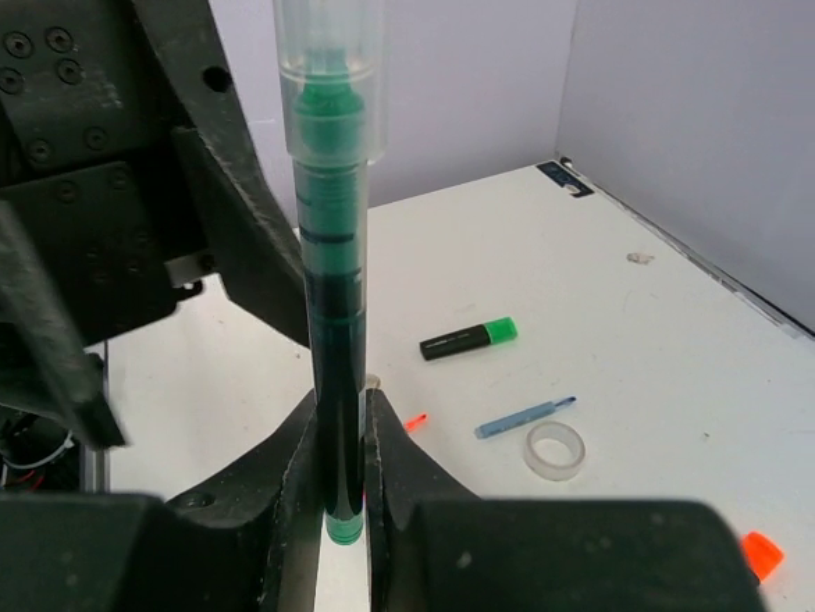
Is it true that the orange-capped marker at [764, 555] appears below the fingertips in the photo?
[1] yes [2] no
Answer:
1
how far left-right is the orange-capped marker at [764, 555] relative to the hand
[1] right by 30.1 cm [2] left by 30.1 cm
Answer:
1
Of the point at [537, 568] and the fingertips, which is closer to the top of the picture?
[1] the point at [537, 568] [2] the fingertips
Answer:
2
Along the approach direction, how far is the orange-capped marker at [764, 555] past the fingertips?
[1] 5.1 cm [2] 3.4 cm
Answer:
1
